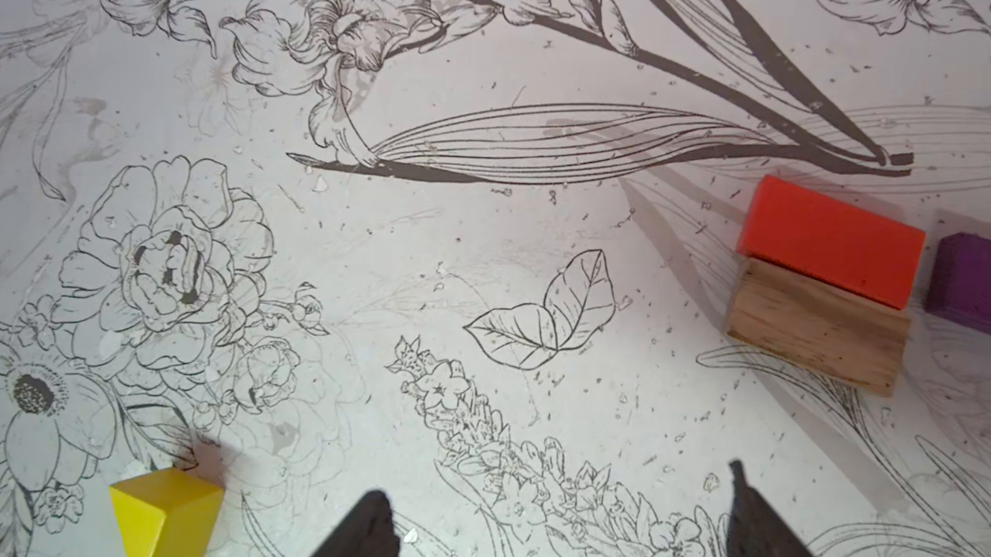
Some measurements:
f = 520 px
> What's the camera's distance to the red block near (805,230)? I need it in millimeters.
Around 200mm.
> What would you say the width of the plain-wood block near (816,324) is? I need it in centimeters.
My estimate is 3.0cm.
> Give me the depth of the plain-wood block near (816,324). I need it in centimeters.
It's 19.3cm away.
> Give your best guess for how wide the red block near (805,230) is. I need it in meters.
Around 0.029m across.
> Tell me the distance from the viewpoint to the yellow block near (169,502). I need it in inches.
8.1in or so.
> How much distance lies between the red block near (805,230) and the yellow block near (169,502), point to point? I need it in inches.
About 10.5in, straight-line.
